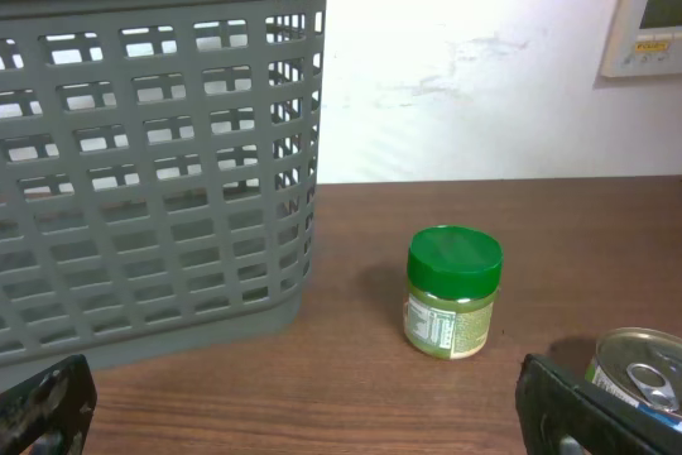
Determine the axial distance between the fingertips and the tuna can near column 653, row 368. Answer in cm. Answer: 12.9 centimetres or so.
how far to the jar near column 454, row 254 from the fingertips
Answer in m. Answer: About 0.225 metres straight-line.
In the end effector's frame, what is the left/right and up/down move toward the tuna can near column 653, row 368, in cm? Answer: Move 22.0 centimetres right and 12.0 centimetres down.
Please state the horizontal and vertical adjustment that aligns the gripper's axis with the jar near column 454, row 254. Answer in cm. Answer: Move the gripper 10.3 centimetres right and 6.9 centimetres down.
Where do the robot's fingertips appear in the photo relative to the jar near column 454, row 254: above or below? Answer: The robot's fingertips appear below the jar near column 454, row 254 in the photo.
